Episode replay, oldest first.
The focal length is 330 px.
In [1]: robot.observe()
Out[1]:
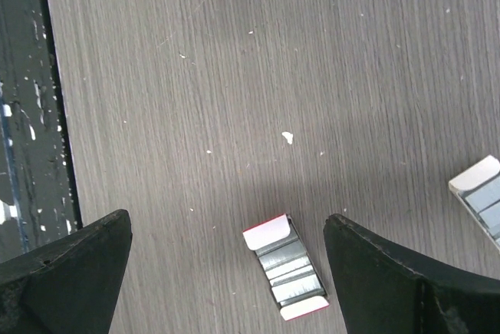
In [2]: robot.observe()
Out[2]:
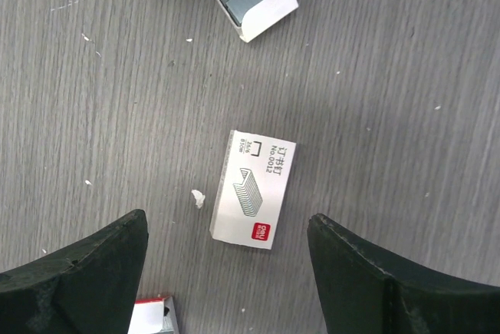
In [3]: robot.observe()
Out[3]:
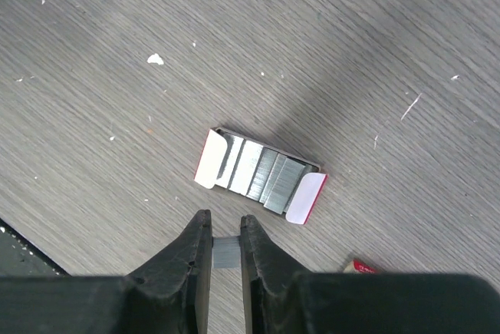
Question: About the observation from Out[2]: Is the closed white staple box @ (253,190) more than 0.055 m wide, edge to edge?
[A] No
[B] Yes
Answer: [A] No

